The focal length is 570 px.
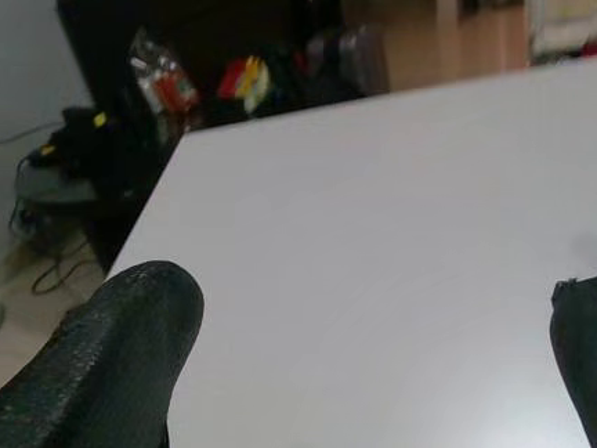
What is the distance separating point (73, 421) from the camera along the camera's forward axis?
62 millimetres

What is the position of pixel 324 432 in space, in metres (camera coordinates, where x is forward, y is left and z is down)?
(0.256, -0.012, 0.095)

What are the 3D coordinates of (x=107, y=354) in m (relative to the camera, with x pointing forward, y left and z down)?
(0.070, 0.023, 0.016)

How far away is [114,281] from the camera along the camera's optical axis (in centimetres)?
8.8

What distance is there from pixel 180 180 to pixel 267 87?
0.947 meters

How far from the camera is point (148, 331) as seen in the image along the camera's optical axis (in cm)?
8.1

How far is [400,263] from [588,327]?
278mm

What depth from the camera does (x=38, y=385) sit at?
0.065m

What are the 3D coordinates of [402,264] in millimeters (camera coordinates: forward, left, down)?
(361, -67, 27)

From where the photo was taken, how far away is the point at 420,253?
0.368m

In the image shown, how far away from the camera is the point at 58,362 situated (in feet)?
0.221

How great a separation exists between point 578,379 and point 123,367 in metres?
0.068

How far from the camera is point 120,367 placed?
7.1 cm

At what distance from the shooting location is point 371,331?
311mm

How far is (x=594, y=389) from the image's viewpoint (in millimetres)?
82
